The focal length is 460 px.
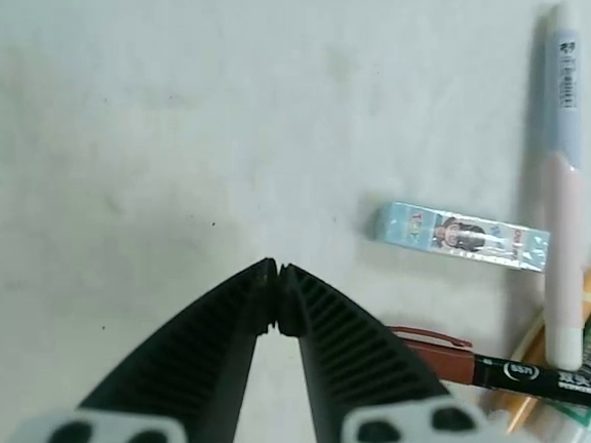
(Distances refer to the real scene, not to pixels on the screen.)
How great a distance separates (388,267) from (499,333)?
0.050 meters

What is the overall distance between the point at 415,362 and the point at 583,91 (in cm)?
16.0

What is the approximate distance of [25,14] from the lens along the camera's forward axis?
7.49 inches

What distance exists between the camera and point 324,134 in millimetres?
187

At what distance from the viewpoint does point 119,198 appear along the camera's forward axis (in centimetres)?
18.3

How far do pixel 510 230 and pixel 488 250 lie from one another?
11 mm

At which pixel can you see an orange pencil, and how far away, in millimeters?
(520,410), 164 millimeters

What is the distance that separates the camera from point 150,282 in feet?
0.591

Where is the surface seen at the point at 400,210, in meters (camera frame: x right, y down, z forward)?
(0.039, -0.004, 0.170)

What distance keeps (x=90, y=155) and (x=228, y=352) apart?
0.398 ft

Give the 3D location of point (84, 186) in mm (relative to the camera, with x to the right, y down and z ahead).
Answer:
(-82, -14, 184)

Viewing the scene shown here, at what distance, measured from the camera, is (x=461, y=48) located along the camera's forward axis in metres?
0.191

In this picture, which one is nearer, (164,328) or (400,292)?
(164,328)

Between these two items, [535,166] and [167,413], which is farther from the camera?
[535,166]

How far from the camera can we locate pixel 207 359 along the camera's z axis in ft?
0.310

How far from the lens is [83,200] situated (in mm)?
183

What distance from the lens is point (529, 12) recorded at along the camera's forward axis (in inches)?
7.61

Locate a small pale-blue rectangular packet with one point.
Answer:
(459,235)
